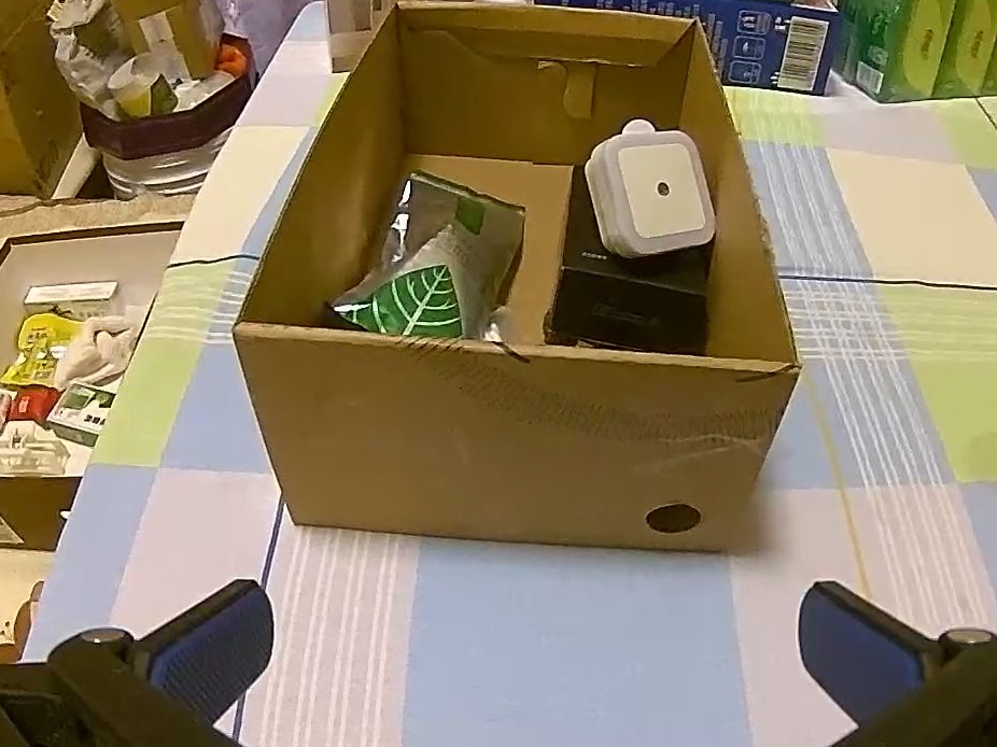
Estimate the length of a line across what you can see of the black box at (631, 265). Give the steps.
Physical size ≈ 7.8 cm
Edge pixels: (562, 254), (707, 278)
Apparent size = sqrt((707 - 562)^2 + (278 - 254)^2) = 147 px
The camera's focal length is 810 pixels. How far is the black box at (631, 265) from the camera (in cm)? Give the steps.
Distance = focal length * physical size / apparent size = 810 * 7.8 / 147 = 43.0 cm
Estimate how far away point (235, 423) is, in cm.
41.9
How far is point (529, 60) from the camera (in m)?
0.530
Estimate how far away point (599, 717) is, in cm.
32.3
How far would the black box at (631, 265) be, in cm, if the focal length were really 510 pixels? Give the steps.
Distance = focal length * physical size / apparent size = 510 * 7.8 / 147 = 27.1 cm
